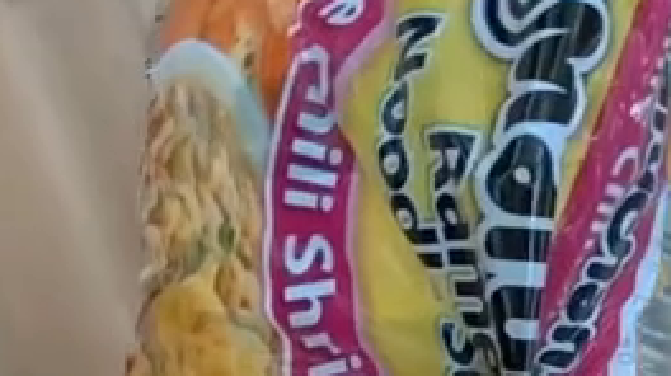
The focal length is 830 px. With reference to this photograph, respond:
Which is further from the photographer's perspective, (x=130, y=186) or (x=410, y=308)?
(x=130, y=186)

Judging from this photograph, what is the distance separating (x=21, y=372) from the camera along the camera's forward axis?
0.238 meters

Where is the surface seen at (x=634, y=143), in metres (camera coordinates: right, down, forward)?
(0.040, -0.006, 0.108)

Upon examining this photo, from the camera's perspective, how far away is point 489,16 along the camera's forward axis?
0.110m

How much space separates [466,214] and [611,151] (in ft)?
0.069

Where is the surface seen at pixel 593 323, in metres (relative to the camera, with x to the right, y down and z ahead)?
(0.035, 0.018, 0.106)

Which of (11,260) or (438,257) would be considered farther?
(11,260)

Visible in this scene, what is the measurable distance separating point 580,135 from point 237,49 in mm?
57

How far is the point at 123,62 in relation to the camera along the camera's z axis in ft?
0.801

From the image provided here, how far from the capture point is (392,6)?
120 mm

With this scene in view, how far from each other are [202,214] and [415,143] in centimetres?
3.8

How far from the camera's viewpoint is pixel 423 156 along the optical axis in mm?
111

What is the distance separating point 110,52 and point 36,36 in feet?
0.068

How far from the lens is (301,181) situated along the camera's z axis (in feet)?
0.403

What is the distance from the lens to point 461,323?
0.346ft

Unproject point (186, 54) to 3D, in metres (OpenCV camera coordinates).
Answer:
(-0.024, -0.021, 0.138)

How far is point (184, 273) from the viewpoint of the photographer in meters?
0.130

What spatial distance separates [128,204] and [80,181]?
15mm

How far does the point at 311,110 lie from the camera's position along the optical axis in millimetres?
124
